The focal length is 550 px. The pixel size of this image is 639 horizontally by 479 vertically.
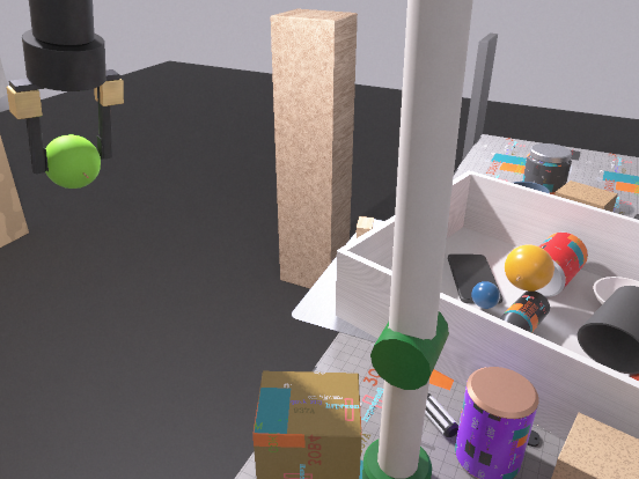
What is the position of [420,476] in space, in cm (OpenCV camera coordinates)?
(10.7, 25.0, 58.7)

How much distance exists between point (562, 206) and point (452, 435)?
1.622 feet

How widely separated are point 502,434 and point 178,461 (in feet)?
4.565

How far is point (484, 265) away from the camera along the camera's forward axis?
0.981m

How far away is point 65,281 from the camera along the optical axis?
2555 mm

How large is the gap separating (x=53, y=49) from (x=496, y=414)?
562 mm

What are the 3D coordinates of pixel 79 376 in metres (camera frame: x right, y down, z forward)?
(-0.887, 0.506, 2.029)

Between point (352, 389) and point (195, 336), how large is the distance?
1.876 metres

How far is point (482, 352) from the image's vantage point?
27.69 inches

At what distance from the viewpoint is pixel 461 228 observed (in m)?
1.114

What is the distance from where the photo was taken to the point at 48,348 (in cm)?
215.8

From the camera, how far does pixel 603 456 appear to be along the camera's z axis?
0.547 m

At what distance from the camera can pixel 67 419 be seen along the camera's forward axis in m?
1.856

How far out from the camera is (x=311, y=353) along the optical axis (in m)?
2.144

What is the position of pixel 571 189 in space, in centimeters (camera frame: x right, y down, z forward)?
(49.4, -9.9, 108.8)

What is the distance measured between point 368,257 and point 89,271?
212.2 cm

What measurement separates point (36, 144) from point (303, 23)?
5.057 ft

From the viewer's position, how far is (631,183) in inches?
51.76
